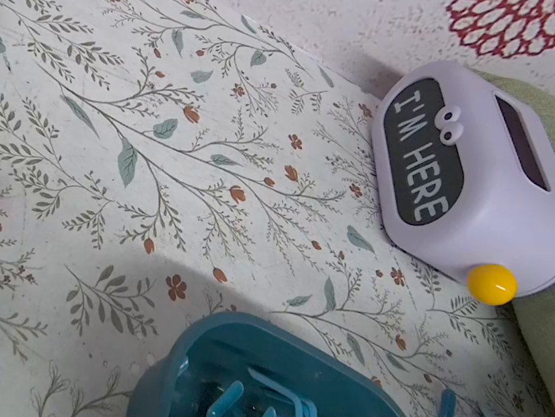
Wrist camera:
The depth of pixel (395, 60) is 61 centimetres.
From the lens, pixel (21, 249) is about 22 centimetres away.
The camera sees pixel (78, 45) at a depth of 32 centimetres.
The range offset of pixel (423, 100) beyond pixel (96, 145) is 20 centimetres.
